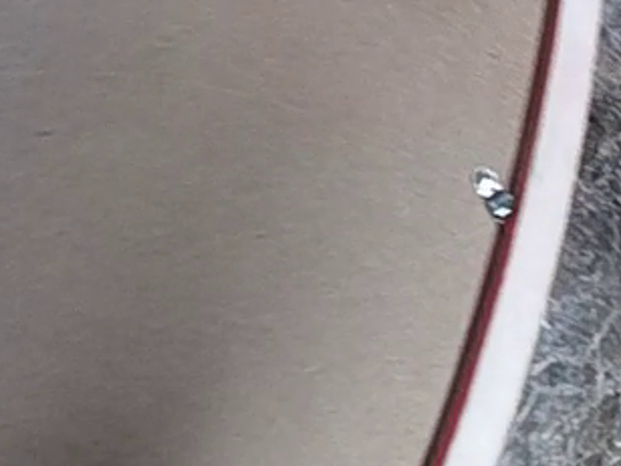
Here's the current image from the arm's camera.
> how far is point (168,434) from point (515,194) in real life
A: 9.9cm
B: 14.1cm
B
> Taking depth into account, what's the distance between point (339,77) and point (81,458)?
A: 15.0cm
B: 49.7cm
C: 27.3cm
A
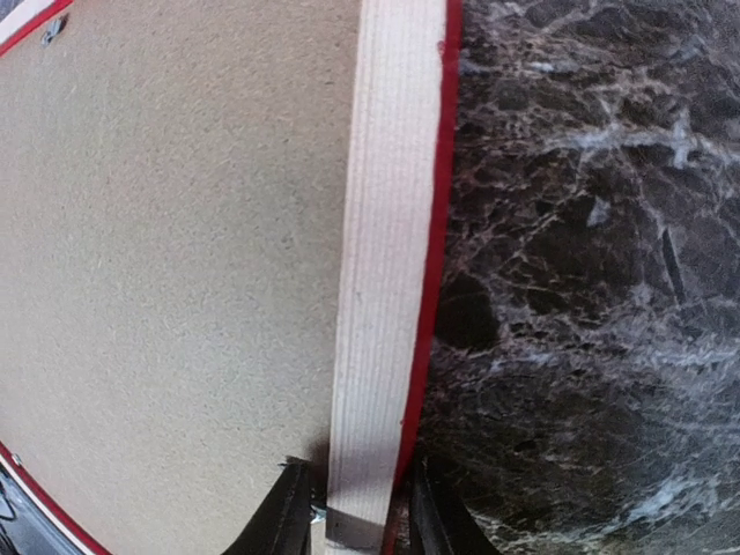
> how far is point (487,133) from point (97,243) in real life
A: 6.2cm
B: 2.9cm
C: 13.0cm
C
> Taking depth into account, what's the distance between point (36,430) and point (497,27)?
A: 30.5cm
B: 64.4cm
A
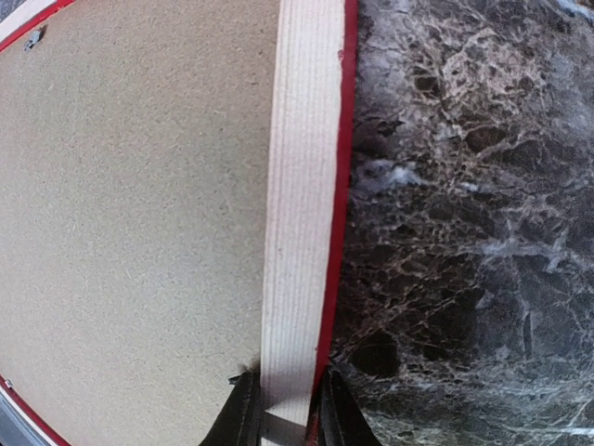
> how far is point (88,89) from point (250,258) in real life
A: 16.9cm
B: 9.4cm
B
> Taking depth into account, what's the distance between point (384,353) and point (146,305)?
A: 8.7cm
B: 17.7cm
A
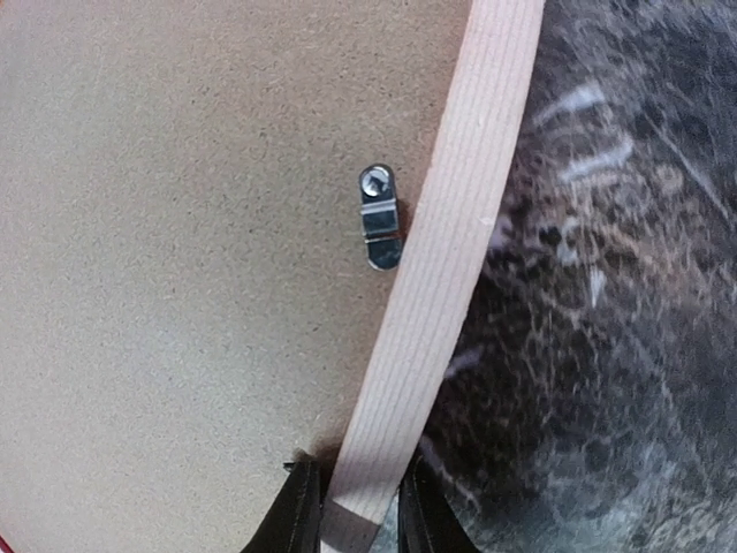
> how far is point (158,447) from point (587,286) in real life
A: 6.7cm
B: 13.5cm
B
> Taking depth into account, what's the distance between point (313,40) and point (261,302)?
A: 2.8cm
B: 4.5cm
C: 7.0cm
C
